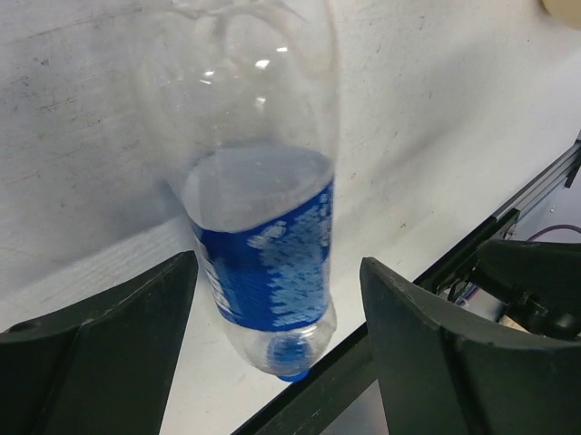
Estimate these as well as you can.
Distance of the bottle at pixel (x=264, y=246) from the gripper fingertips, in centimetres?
1.5 cm
